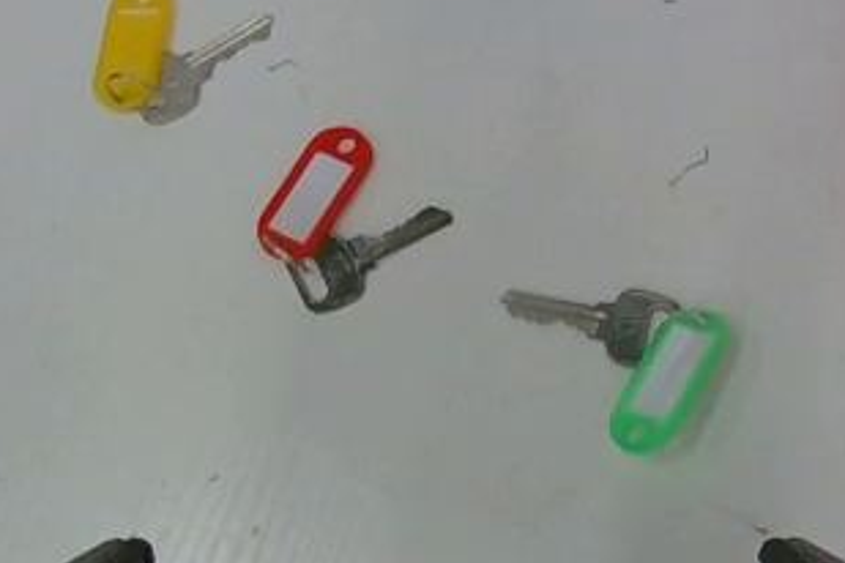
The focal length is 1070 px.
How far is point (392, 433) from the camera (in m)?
0.314
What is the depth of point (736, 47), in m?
0.330
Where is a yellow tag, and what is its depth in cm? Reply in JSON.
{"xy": [143, 12], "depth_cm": 35.2}
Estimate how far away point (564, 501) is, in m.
0.305
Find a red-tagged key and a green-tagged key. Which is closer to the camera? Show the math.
Red-tagged key: pixel (332, 173), depth ≈ 33.3 cm
Green-tagged key: pixel (671, 381), depth ≈ 29.8 cm
Depths: 29.8 < 33.3
Closer: green-tagged key
